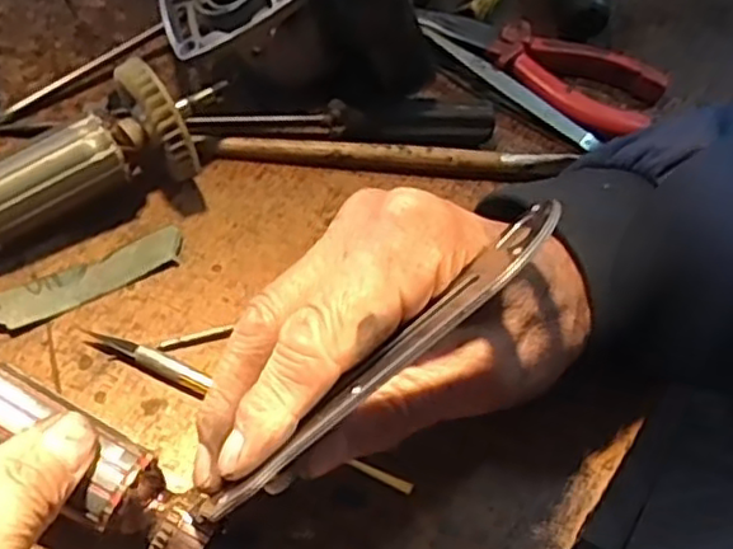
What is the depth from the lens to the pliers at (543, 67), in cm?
39.7
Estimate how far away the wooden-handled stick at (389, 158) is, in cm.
35.6
